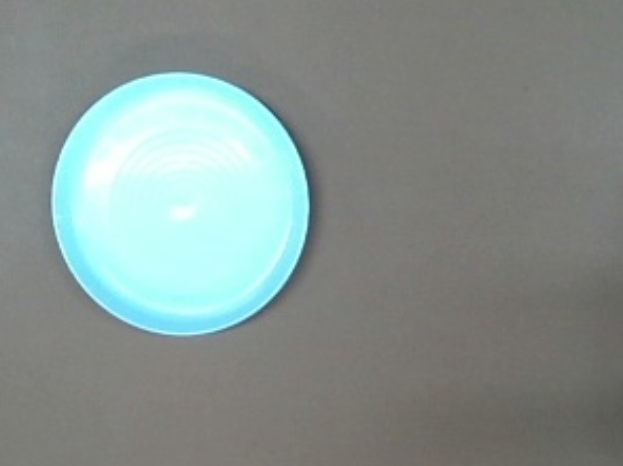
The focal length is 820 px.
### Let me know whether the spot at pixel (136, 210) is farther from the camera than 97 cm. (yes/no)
No.

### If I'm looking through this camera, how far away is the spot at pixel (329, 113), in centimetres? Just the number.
60.3

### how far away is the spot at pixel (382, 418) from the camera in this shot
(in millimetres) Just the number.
609

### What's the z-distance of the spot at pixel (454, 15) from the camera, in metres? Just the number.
0.598

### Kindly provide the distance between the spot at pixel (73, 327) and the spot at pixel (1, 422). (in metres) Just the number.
0.097

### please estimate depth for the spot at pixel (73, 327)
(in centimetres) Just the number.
61.6

